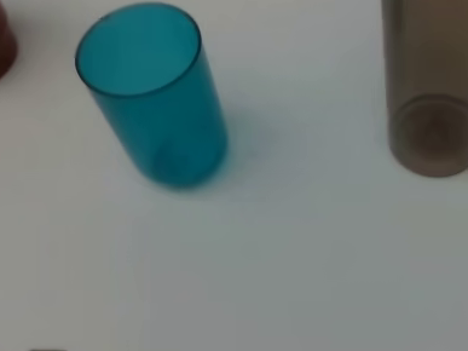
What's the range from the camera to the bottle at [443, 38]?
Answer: 35.1 centimetres.
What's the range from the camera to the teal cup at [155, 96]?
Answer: 38.4 centimetres.
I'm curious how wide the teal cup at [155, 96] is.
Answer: 6.4 centimetres.
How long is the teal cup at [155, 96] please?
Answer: 11.2 centimetres.
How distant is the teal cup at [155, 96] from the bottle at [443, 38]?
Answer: 15.0 centimetres.
